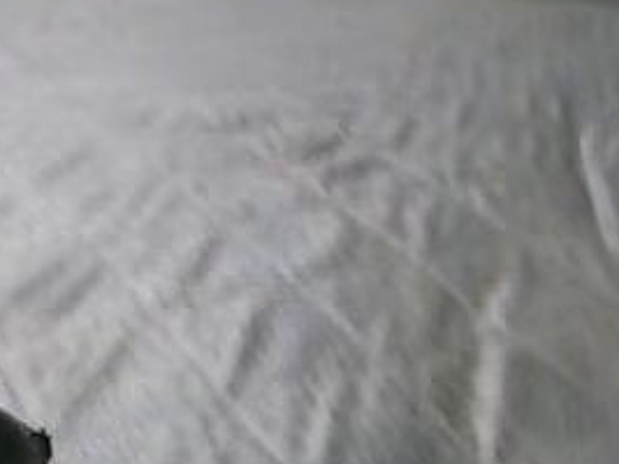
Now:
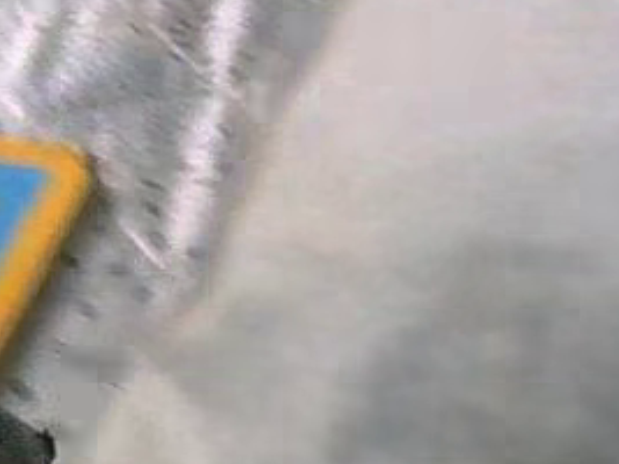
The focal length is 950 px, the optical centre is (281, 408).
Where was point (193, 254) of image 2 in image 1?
out of view
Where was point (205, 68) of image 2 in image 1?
[473, 451]
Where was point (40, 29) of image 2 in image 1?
[330, 409]
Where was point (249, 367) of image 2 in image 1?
out of view
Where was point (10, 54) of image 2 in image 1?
[308, 439]
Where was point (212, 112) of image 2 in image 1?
out of view
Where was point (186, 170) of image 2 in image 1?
out of view
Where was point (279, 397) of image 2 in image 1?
out of view
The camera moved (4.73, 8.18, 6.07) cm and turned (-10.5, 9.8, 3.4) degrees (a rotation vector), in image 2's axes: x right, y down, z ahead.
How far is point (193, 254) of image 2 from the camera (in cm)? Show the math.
Match in image 1: out of view, so can't triangulate
Depth ≈ 33.1 cm
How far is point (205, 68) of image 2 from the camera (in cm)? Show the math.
Match in image 1: (473, 451)
Lens distortion: small
Without the rotation = (473, 451) rotated by (10.5, -9.8, -3.4) degrees = (306, 270)
Shift in y = 270 − 68 = 202 px
Pixels from centre = 270 − 408 = -138 px
Depth = (focal length × move down − pixels from centre × move ahead) / shift = (950 × 8.18 − (-138) × 6.07) / 202 = (7771 − (-837.66)) / 202 = 8608.66 / 202 = 42.6 cm
